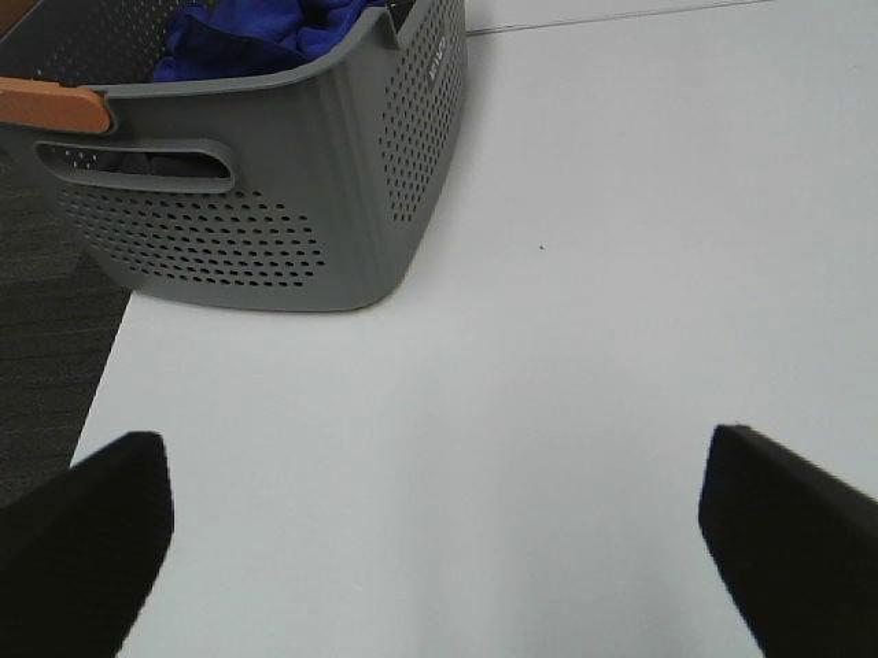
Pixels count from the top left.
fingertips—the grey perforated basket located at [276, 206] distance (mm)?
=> 295
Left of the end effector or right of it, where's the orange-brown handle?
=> left
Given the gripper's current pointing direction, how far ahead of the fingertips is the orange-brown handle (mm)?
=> 254
